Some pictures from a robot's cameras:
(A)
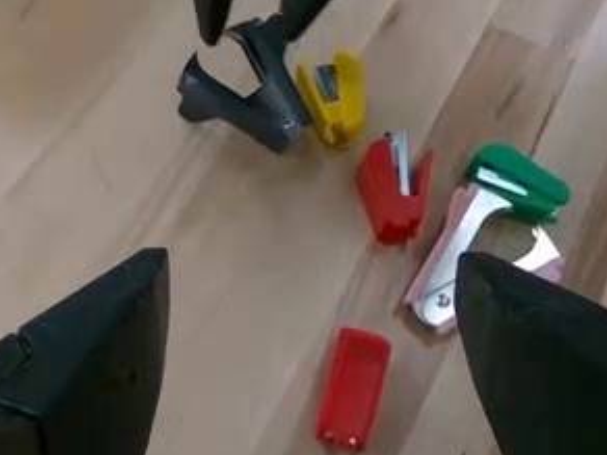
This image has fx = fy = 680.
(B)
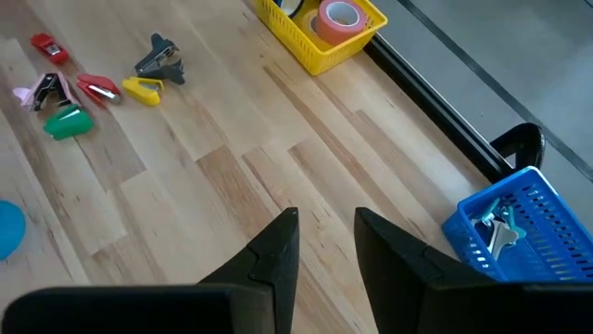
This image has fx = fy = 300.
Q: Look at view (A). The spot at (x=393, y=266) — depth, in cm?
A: 27
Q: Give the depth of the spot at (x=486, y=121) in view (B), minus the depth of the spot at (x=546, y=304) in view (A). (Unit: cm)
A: 147
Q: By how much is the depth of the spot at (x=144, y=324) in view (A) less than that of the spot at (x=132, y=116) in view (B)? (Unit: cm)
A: 24
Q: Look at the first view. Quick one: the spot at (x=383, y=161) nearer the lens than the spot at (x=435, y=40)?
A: yes
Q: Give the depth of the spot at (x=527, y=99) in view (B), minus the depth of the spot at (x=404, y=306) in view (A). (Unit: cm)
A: 141
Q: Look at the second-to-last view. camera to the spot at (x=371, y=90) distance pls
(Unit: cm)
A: 30
